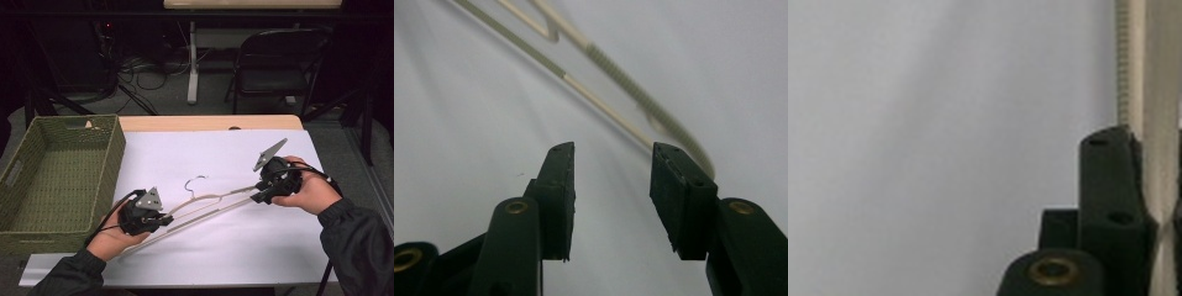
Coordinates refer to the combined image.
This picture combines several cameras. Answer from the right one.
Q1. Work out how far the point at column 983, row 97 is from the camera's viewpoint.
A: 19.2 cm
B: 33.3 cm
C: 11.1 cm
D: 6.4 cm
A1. A

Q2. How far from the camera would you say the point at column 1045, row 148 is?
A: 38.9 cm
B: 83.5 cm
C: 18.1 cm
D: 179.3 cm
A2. C

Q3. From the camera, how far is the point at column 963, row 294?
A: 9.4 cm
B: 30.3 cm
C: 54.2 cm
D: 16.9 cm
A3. D

